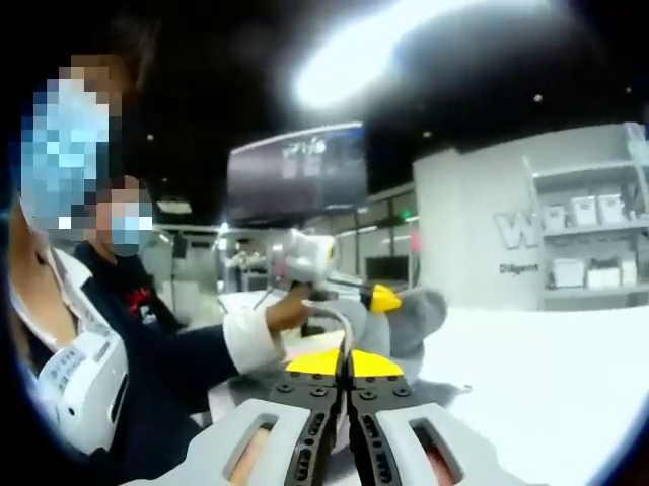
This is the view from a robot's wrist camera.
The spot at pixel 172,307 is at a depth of 100.3 inches.
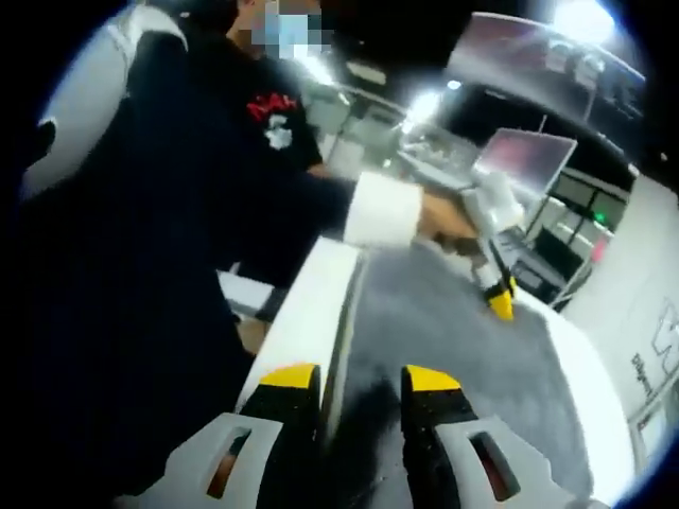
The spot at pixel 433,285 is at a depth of 9.8 inches.
